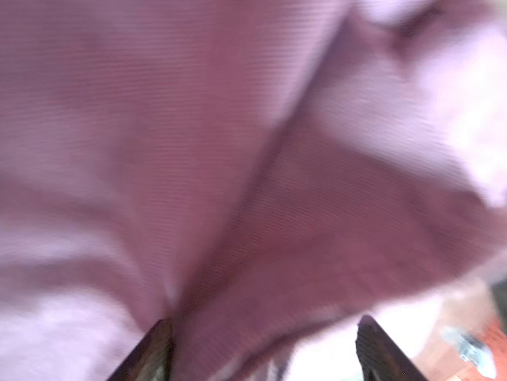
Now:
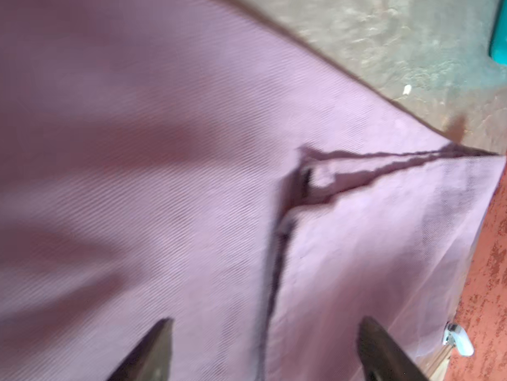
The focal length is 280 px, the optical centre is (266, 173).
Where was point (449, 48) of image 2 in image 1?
out of view
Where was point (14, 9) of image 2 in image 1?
out of view
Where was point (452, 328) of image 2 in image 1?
[479, 345]
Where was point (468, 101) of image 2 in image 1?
out of view
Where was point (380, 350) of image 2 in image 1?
on the gripper
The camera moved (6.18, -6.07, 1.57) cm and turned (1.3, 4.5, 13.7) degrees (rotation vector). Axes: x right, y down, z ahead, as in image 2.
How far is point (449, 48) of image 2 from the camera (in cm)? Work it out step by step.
Match in image 1: out of view, so can't triangulate
Depth ≈ 25.2 cm
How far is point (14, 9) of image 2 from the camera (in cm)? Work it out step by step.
Match in image 1: out of view, so can't triangulate
Depth ≈ 7.2 cm
